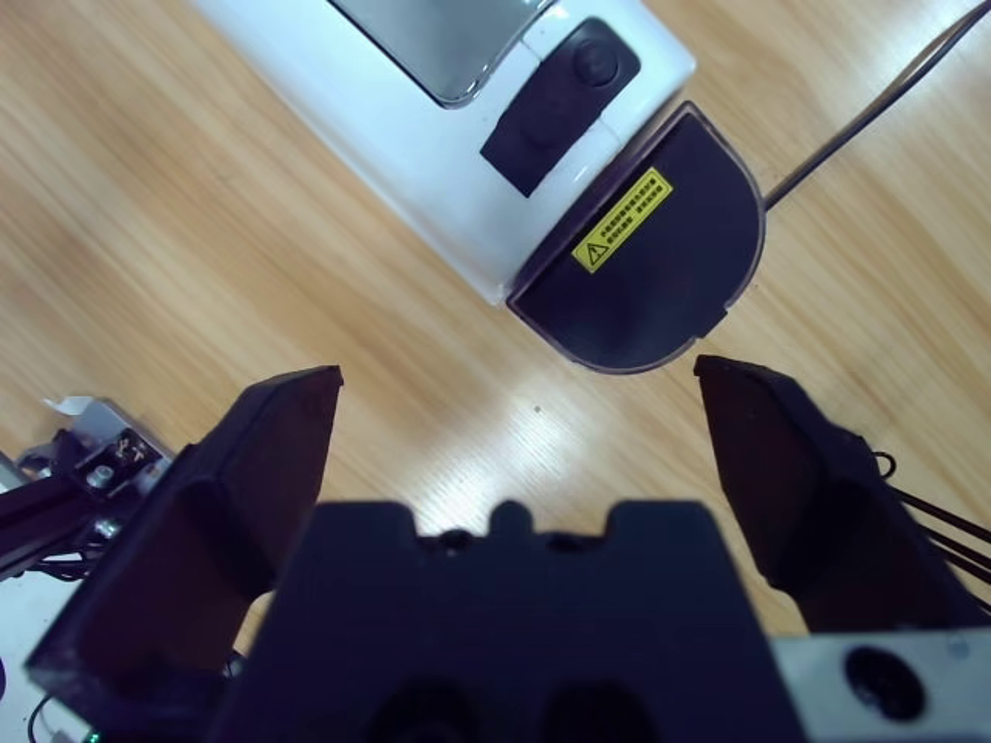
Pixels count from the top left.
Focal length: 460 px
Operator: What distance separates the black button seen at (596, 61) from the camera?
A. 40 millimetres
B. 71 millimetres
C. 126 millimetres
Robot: C
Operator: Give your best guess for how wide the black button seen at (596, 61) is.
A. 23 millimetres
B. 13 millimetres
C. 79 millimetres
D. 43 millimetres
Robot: B
